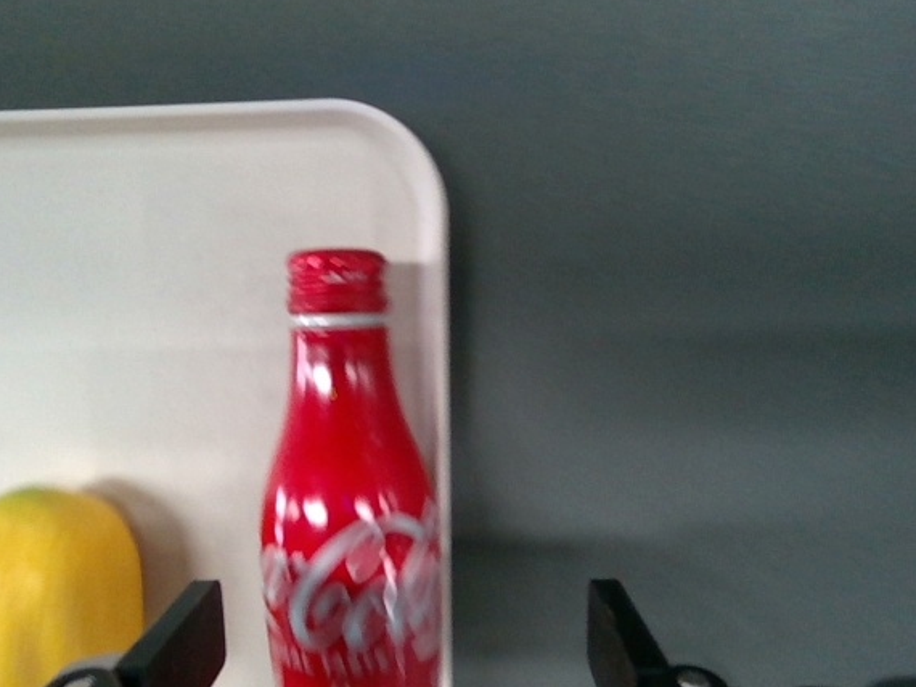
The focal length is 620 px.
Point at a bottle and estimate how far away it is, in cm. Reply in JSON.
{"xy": [351, 559], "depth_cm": 15.9}
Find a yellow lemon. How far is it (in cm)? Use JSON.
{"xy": [36, 580], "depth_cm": 17.4}
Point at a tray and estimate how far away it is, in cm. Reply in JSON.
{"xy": [103, 248], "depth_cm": 20.5}
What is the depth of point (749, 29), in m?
0.188
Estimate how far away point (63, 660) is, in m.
0.177
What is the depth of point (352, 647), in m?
0.160
